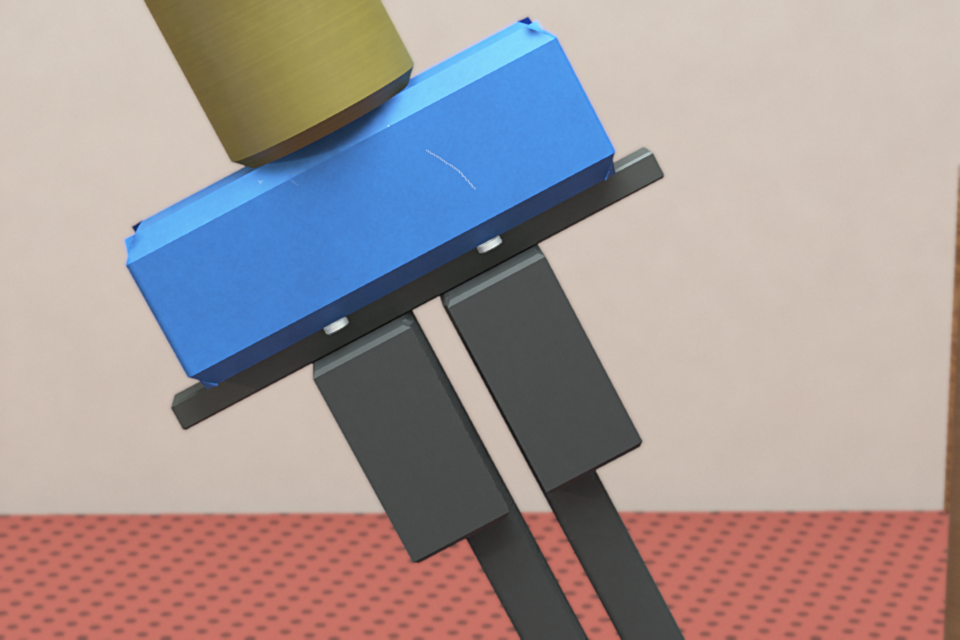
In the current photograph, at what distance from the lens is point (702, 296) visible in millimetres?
3153

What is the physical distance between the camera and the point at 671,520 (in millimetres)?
3206

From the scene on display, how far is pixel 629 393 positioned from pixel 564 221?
8.699ft

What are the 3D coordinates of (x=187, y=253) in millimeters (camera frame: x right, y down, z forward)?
(-57, -13, 532)

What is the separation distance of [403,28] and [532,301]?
2549 millimetres

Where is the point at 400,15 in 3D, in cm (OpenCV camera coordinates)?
(-8.8, -33.9, 305.8)

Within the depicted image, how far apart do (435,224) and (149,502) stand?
274.0cm

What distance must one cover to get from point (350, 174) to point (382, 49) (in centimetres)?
2.5

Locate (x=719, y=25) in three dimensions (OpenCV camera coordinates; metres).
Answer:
(0.266, -0.328, 3.057)

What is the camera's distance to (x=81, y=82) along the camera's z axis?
308.5 cm

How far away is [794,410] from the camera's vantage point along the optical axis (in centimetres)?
319.3

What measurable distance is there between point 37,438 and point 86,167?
0.335 m

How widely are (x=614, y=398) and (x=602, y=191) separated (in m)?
0.041

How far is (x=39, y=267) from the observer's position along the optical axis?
3.151 metres

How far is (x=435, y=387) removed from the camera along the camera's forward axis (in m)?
0.537

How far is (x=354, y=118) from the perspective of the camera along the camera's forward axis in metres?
0.528

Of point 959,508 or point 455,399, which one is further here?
point 959,508

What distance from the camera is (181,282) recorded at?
53.3 centimetres

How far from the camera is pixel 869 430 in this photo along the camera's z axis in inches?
125.98

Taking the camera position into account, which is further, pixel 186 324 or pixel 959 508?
pixel 959 508
